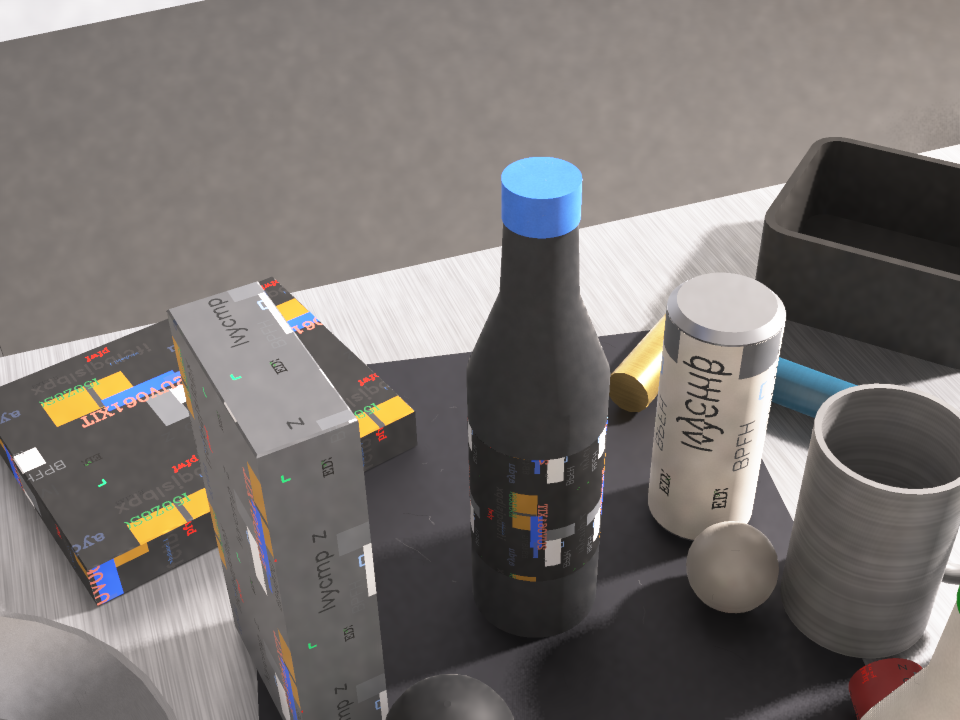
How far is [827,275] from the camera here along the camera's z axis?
74.2 centimetres

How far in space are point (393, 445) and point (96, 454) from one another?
0.154 metres

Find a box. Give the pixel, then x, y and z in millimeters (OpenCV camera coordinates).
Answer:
(284, 505), at (-67, 50, 431)

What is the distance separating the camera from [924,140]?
2.685 meters

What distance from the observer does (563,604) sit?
576 mm

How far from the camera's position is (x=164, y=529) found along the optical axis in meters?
0.608

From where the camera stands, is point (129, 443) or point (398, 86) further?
point (398, 86)

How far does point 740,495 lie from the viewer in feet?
2.006

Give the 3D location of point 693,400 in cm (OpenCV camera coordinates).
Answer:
(9.7, 1.8, 57.3)

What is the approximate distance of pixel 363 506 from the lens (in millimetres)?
451

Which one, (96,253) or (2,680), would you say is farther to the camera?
(96,253)

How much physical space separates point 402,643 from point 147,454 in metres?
0.172

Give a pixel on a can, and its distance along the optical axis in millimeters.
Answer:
[713, 401], 568 millimeters

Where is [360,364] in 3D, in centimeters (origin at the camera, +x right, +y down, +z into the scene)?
(-6.7, 0.3, 70.3)

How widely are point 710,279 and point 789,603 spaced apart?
157 millimetres

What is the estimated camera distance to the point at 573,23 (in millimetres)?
3164

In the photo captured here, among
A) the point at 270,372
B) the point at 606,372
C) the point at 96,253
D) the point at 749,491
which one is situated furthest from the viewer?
the point at 96,253

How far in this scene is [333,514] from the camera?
17.55 inches

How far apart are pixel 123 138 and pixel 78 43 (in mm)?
528
